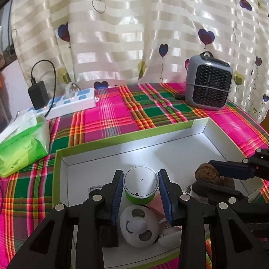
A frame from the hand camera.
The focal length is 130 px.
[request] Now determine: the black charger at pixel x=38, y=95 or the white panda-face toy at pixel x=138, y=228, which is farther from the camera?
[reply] The black charger is more distant.
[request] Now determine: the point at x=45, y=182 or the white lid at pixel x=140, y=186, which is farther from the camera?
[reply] The point at x=45, y=182 is more distant.
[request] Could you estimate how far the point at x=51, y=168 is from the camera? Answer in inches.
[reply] I'd estimate 6.4 inches.
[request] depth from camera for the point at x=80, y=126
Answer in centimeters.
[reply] Maybe 24.1 centimeters.
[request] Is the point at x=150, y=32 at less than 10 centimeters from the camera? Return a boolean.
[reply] false
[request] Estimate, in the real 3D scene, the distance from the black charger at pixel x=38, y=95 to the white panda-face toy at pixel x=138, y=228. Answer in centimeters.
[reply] Roughly 34.1 centimeters.
